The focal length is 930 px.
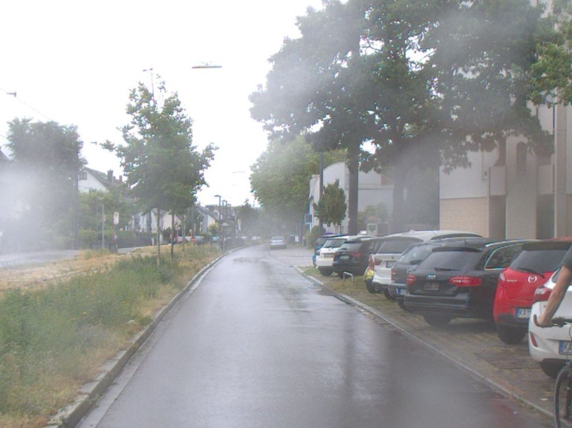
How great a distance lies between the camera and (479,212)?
4772 centimetres

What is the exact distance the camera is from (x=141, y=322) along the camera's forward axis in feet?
47.3

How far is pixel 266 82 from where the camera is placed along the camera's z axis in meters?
31.8

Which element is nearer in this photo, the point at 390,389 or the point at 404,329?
the point at 390,389

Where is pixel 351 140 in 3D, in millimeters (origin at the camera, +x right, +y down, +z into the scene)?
(2048, -2211, 29610)

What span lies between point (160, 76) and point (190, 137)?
612cm

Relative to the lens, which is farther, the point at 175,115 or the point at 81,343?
the point at 175,115

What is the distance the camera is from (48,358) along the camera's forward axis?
8885mm

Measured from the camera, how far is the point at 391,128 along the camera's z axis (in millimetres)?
30988

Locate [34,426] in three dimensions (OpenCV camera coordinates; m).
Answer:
(-1.86, 1.50, 6.80)

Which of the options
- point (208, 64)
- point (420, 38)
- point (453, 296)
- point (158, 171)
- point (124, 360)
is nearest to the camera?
point (124, 360)

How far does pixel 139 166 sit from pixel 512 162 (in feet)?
70.8

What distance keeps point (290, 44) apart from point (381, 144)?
166 inches

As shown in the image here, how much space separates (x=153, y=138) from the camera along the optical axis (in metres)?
29.9

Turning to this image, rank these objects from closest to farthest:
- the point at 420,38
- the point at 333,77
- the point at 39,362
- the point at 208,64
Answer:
1. the point at 39,362
2. the point at 333,77
3. the point at 420,38
4. the point at 208,64

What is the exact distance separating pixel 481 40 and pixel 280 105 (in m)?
6.23

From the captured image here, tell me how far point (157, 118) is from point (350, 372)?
781 inches

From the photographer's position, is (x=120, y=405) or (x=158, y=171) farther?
(x=158, y=171)

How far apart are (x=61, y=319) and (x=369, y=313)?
9740mm

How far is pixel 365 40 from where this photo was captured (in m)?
34.0

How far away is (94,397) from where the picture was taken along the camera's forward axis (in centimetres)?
733

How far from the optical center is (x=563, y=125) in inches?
1732

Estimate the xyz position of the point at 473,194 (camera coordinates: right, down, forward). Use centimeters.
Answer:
(957, -95, 4807)
